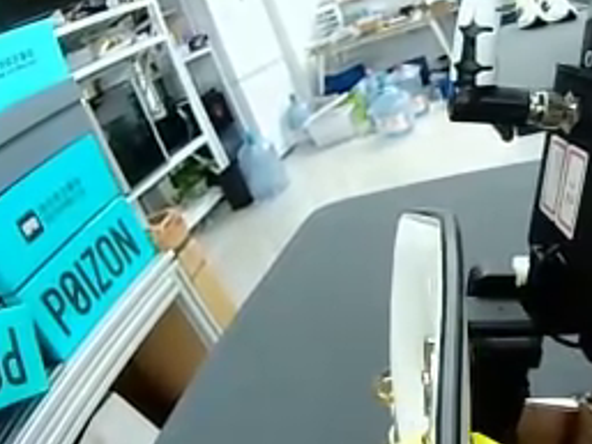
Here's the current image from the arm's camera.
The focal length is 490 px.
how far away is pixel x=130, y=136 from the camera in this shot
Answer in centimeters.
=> 357.8cm.
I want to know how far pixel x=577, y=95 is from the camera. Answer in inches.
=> Pixel x=577, y=95 sits about 4.6in away.
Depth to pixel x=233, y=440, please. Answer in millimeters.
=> Somewhere near 432mm.
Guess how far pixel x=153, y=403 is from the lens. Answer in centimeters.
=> 122.4cm or so.
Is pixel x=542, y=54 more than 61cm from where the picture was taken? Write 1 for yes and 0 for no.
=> 1
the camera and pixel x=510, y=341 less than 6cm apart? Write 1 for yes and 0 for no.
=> 0
